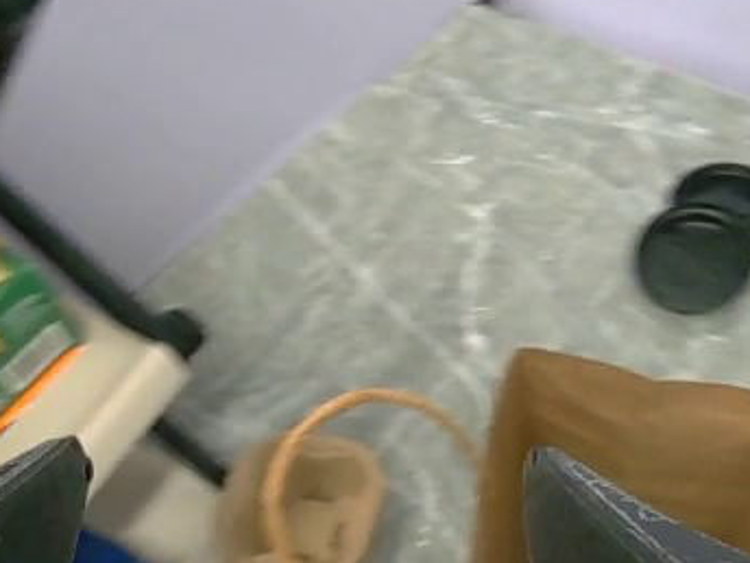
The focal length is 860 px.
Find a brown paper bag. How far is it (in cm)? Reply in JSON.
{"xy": [709, 452], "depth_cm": 35.6}
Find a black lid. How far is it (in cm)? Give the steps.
Location: (694, 262)
Opposite edges: (695, 206), (695, 313)
Apparent size = 313 - 206 = 107 px
True size ~ 8.7 cm
Depth = focal length * true size / apparent size = 860 * 8.7 / 107 = 69.9 cm
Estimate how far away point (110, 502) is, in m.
0.62
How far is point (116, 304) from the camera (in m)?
0.43
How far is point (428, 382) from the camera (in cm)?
67.1
